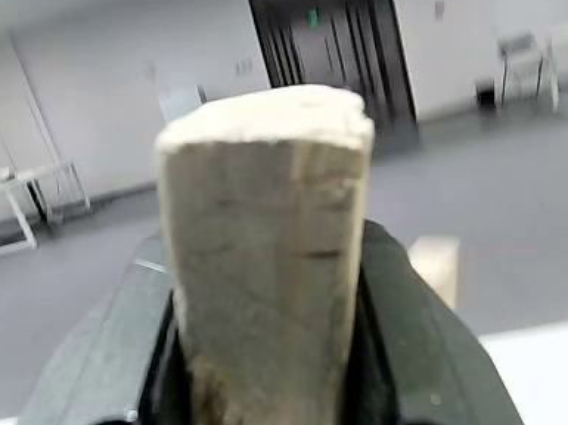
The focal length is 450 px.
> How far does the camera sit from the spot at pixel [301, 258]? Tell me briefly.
Maybe 2 in.
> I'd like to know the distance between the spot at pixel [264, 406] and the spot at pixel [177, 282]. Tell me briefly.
Estimated: 1 in.
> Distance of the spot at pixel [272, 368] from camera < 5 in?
yes
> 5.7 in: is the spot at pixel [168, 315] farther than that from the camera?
no
